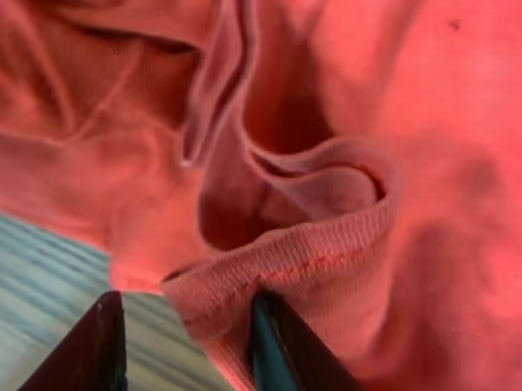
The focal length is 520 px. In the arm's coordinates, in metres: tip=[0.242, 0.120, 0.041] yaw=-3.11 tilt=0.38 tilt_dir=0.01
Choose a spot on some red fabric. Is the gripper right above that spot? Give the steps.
Red fabric: at (317, 64)
Going straight down, the gripper lands at: (199, 317)
Gap right in the picture ≈ 0.011 m
Gap up in the picture ≈ 0.039 m
Picture right, in the arm's axes = (cos(yaw), sin(yaw)) = (cos(-3.11), sin(-3.11)) = (-1.000, -0.032)
Picture up, in the arm's axes = (-sin(yaw), cos(yaw)) = (0.032, -1.000)
Move = gap right × picture right + gap up × picture up = 0.011 × (-1.000, -0.032) + 0.039 × (0.032, -1.000) = (-0.010, -0.039) m
Goal = tip + move = (0.242, 0.120) + (-0.010, -0.039) = (0.232, 0.081) m
Distance to move = √((-0.010)² + (-0.039)²) = 0.040 m
Lined up (within 0.02 m)? 0.040 ≥ 0.02, so no
